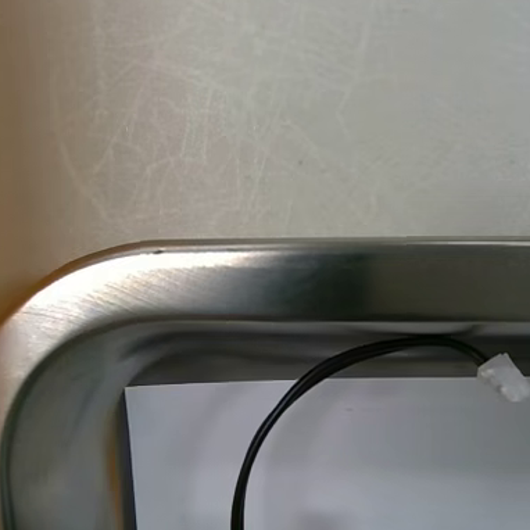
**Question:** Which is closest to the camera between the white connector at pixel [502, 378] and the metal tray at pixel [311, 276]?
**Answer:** the metal tray

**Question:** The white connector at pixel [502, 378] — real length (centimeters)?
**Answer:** 1.1 cm

